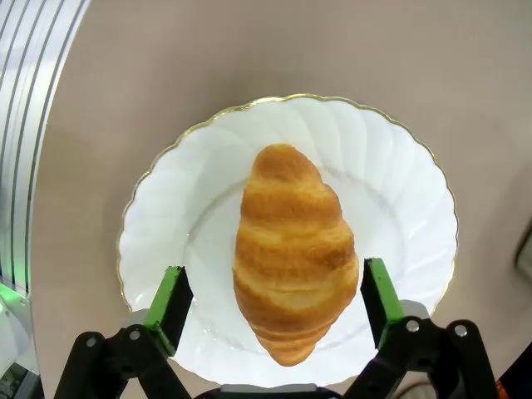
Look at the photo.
### Please work out how wide the bread is. (in millimetres) Leave out the unit.
62

### From where the camera stands, is the white plate located at column 181, row 215 or the bread closer?
bread

